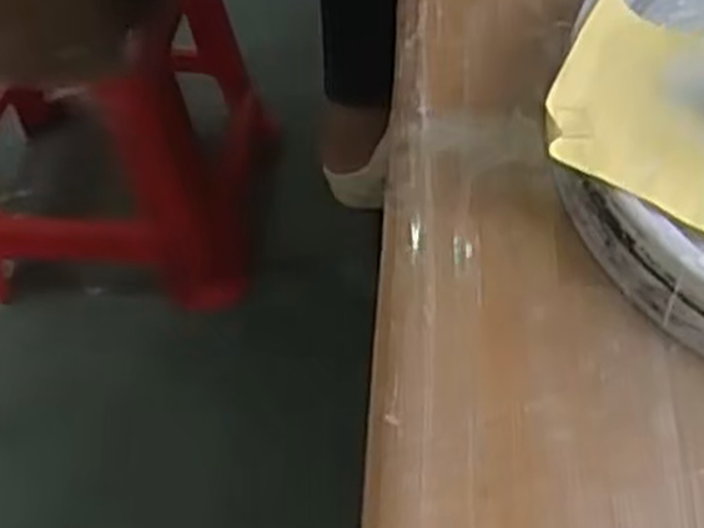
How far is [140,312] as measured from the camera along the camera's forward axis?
4.513 feet

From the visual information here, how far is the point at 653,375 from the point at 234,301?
1025mm

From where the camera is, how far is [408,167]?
17.55 inches

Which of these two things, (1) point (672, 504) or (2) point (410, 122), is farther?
(2) point (410, 122)

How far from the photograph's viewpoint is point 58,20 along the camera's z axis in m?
1.001

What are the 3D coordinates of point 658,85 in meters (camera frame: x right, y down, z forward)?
(0.141, -0.082, 0.433)

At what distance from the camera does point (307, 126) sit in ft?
4.381

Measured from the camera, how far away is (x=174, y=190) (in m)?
1.316

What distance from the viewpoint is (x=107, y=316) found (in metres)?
1.379

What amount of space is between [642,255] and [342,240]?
0.924 meters

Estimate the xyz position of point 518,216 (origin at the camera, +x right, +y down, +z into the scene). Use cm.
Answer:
(7.4, -2.1, 42.7)

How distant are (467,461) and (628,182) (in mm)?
130

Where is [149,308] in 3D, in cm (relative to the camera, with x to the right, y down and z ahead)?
(-27.1, 6.0, 137.3)

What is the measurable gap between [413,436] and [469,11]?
23.5 centimetres

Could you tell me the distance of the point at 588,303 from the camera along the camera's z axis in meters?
0.393

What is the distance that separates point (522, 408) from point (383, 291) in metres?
0.080

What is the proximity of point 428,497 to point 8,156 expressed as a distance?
1361 mm

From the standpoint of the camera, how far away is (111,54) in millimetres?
1055

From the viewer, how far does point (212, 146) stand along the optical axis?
1.467m
